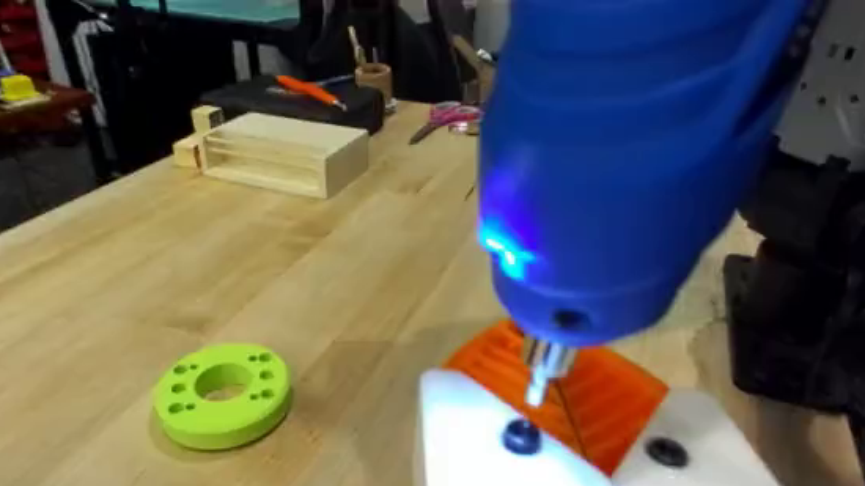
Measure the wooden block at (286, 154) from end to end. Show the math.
True span: about 21.5 cm
Edge pixels: (201, 142), (367, 167)
Apparent span = sqrt((367 - 201)^2 + (167 - 142)^2) = 168 px
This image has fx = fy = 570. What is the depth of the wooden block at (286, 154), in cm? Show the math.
Depth = focal length * true span / apparent span = 570 * 21.5 / 168 = 72.9 cm
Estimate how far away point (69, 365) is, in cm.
42.9
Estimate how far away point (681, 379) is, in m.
0.42
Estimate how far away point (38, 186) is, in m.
2.92
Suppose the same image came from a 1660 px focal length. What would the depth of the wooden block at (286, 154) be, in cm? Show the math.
Depth = focal length * true span / apparent span = 1660 * 21.5 / 168 = 212.4 cm
